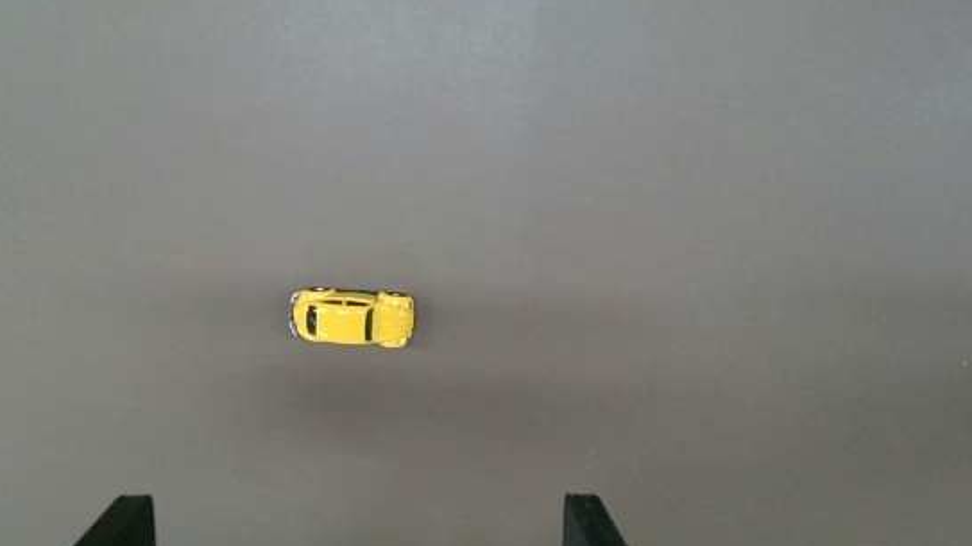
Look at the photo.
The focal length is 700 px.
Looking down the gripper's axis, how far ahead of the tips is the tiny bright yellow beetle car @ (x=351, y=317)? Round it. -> About 43 cm, forward only.
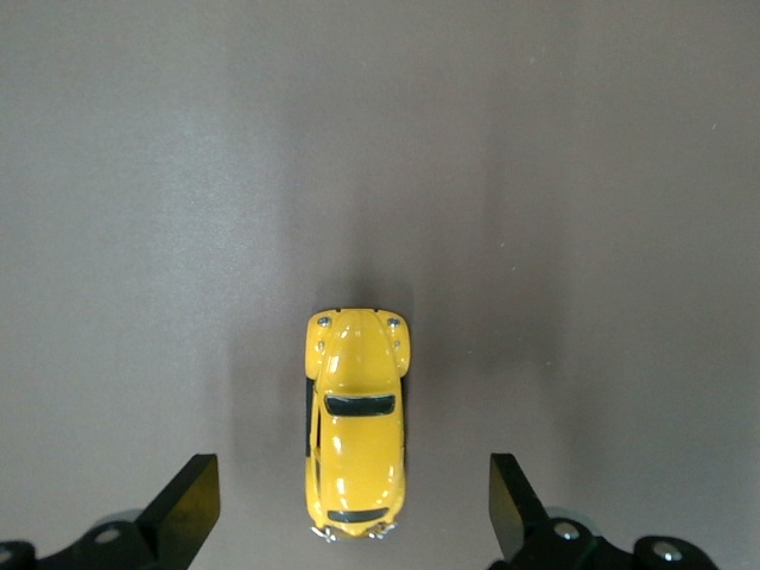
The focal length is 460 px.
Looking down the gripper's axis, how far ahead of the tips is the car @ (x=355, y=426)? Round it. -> About 3 cm, forward only.
